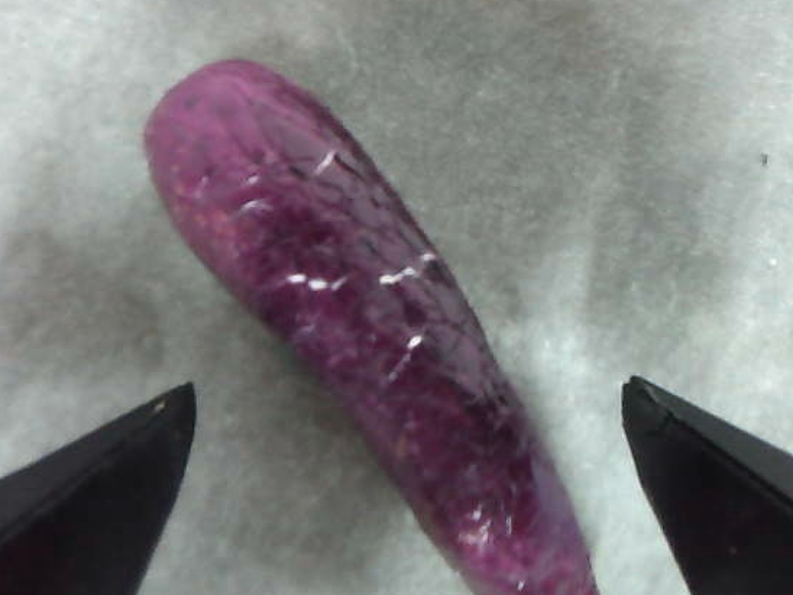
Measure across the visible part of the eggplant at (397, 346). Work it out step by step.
True size ≈ 13.8 cm
Edges: (180, 81), (598, 590)
Size in the image = sqrt((598 - 180)^2 + (590 - 81)^2) = 659 px
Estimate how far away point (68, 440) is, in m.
0.142
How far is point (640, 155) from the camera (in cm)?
18.5
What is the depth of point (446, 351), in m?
0.126
